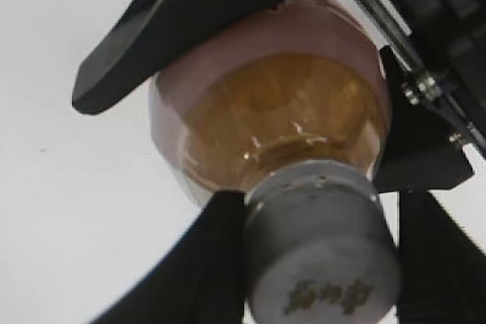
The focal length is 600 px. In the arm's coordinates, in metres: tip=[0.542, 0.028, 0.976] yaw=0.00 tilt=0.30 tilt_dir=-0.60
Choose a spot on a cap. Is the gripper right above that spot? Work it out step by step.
Cap: pixel (322, 263)
Spot straight below the gripper: (324, 239)
Error right in the picture ≈ -0.004 m
Error up in the picture ≈ 0.010 m (as if seen from straight overhead; perspective puts the point's pixel below the landing spot)
Picture right, in the arm's axes = (cos(yaw), sin(yaw)) = (cos(0.00), sin(0.00)) = (1.000, 0.000)
Picture up, in the arm's axes = (-sin(yaw), cos(yaw)) = (0.000, 1.000)
Move = error right · picture right + error up · picture up = -0.004 · (1.000, 0.000) + 0.010 · (0.000, 1.000) = (-0.004, 0.010) m
Target = tip + move = (0.542, 0.028) + (-0.004, 0.010) = (0.538, 0.038) m
Length of the move = √((-0.004)² + 0.010²) = 0.011 m
Lined up (within 0.02 m)? 0.011 < 0.02, so yes
